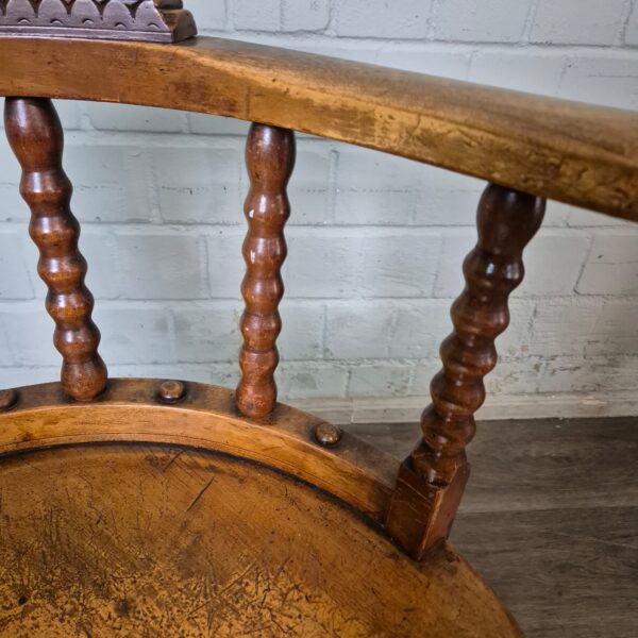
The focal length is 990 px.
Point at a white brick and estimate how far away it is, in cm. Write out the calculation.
Pixel: (300, 266)
Opposite edges: (208, 262), (359, 265)
Apparent span = sqrt((359 - 208)**2 + (265 - 262)**2) = 151 px
Actual span ~ 21.0 cm
Depth = focal length * actual span / apparent span = 990 * 21.0 / 151 = 137.7 cm
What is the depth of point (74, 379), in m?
0.93
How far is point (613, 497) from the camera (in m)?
1.53
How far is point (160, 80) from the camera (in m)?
0.79
